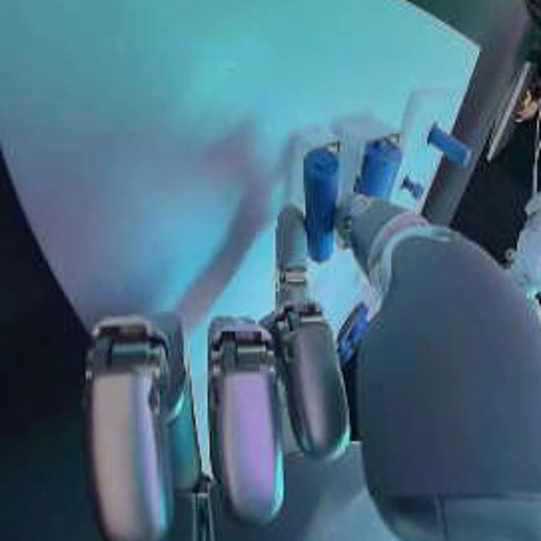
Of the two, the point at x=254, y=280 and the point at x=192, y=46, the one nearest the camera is the point at x=192, y=46.
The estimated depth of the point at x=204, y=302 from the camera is 142 millimetres.
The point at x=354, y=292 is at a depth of 307 millimetres.
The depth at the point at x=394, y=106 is 163 millimetres.
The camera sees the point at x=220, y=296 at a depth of 149 millimetres.
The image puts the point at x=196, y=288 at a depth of 134 millimetres.
